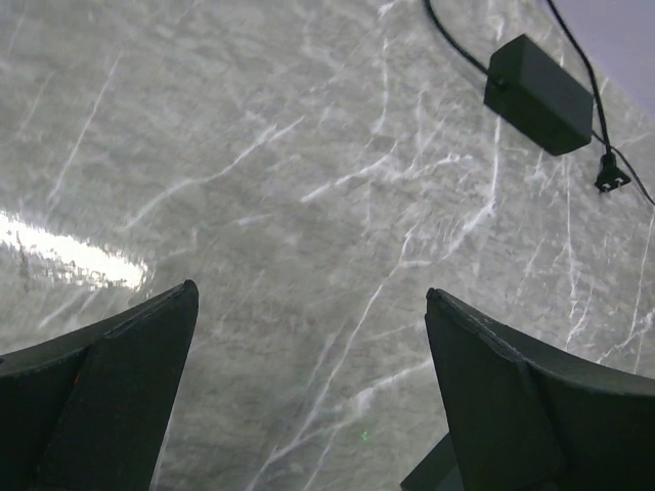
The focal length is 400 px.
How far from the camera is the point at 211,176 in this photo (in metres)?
0.227

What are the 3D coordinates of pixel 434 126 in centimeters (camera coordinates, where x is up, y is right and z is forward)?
(9.8, 8.7, 32.1)

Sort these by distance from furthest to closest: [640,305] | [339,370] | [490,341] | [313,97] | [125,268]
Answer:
[640,305] > [313,97] > [339,370] > [125,268] > [490,341]

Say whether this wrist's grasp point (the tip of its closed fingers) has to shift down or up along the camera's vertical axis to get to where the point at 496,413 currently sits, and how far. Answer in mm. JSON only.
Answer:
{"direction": "down", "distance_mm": 19}

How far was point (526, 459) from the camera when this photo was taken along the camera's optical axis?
7.5cm

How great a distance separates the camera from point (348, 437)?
241 mm

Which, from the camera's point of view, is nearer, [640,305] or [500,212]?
[500,212]

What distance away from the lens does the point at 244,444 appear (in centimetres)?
21.2

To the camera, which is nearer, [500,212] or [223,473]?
[223,473]

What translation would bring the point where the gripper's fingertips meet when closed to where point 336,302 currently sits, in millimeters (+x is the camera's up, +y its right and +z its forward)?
(-16, 12, 103)

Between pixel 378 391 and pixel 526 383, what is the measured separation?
0.634ft

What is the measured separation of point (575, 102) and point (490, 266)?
178mm

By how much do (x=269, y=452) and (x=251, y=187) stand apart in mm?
150

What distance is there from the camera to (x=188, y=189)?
0.220 metres

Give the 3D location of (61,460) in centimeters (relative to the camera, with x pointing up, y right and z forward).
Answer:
(-4.0, -5.0, 7.5)

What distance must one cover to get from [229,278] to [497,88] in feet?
0.939

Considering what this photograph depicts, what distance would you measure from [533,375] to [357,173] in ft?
0.714

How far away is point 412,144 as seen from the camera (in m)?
0.307

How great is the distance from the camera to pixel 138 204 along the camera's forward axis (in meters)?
0.206

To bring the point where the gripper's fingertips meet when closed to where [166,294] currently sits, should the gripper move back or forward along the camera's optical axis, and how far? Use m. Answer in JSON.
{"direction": "back", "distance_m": 0.018}

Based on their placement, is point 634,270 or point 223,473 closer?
point 223,473

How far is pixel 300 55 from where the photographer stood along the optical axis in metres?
0.270

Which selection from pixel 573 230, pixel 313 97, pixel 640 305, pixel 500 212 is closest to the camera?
pixel 313 97

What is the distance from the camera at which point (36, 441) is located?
0.068 m

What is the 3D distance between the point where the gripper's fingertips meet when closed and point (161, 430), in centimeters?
6.5

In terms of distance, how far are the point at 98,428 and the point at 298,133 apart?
0.209 m

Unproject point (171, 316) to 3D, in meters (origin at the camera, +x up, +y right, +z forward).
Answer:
(-0.022, -0.049, 0.126)
